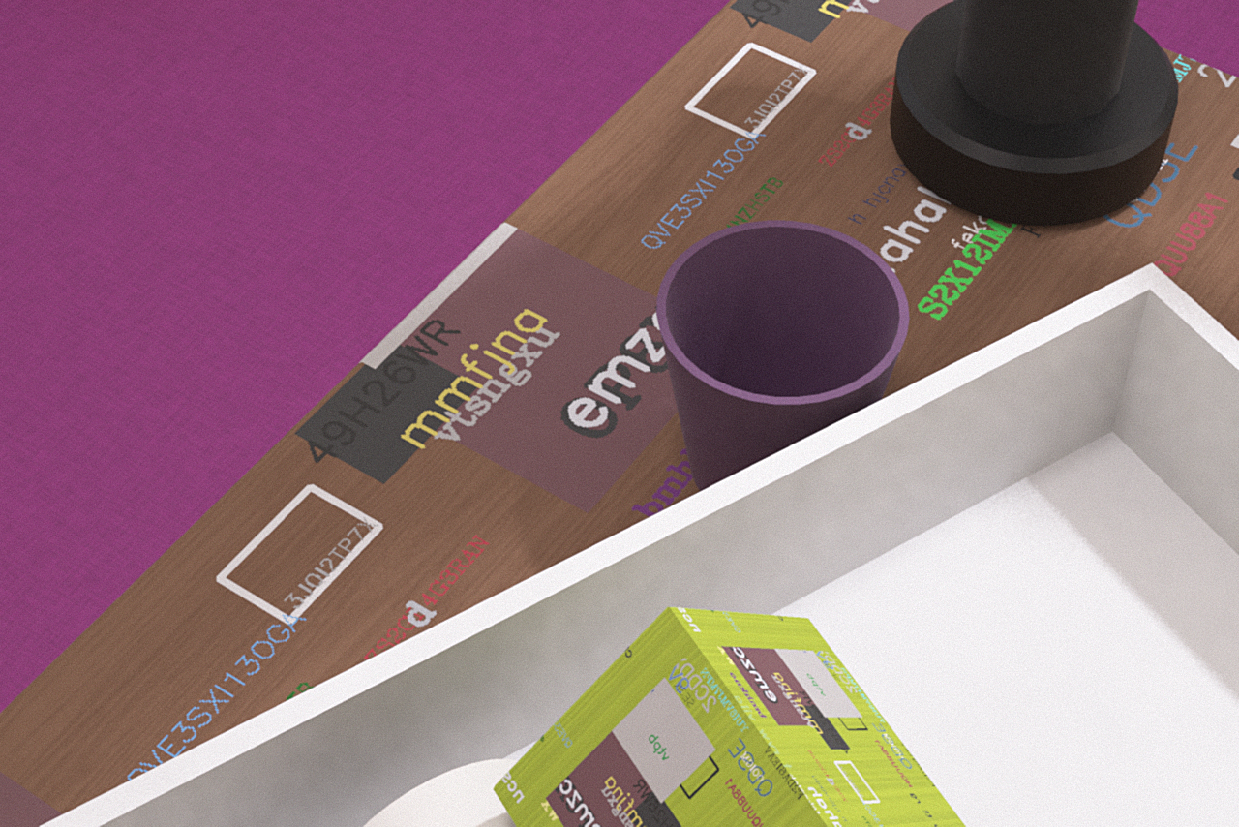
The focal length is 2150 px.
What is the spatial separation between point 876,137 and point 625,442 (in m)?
0.186

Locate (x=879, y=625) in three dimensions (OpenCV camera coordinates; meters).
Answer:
(0.085, 0.069, 0.701)

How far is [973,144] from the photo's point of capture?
80.4 centimetres

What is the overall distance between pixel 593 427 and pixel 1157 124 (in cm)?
24.6

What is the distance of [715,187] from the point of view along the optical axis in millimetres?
840

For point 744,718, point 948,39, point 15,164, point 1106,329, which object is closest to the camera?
point 744,718

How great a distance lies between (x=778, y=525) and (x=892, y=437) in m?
0.045

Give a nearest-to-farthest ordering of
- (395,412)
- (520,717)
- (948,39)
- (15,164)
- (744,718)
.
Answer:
1. (744,718)
2. (520,717)
3. (395,412)
4. (948,39)
5. (15,164)

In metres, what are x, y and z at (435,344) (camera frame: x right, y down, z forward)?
(-0.067, -0.025, 0.787)

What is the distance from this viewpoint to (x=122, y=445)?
177.6 centimetres

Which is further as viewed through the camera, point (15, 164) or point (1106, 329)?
point (15, 164)

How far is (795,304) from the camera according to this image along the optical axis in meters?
0.736

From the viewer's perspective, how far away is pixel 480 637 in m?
0.616

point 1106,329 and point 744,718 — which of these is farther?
point 1106,329

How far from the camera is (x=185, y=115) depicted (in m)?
2.039

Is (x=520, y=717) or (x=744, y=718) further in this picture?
(x=520, y=717)

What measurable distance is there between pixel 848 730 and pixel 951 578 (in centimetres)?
16.8

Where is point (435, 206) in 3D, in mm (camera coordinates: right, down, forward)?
(-168, -188, 1958)

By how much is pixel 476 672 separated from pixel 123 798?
10.7 cm

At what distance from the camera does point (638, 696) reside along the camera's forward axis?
1.767ft

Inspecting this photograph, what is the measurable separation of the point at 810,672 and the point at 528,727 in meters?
0.129

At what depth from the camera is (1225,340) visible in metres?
0.685

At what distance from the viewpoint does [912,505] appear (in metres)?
0.708
